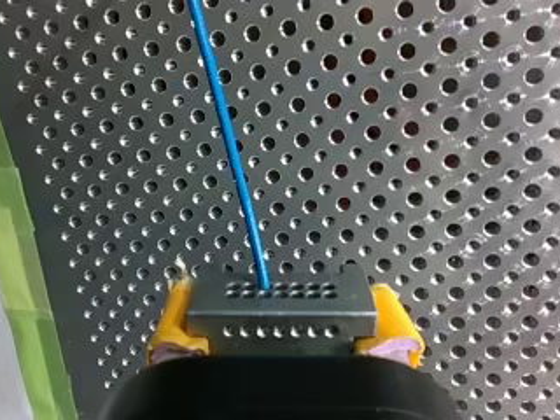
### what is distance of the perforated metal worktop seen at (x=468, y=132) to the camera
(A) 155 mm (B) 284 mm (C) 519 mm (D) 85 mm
(B)

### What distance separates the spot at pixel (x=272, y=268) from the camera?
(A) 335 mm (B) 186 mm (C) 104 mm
(A)

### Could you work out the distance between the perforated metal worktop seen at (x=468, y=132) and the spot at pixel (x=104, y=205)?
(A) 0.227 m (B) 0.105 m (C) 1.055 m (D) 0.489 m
(A)

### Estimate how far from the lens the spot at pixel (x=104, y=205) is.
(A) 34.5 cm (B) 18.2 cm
(A)

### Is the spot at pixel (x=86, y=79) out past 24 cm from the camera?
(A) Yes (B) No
(A)

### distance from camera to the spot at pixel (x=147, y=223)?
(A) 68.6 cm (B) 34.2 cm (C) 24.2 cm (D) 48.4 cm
(B)

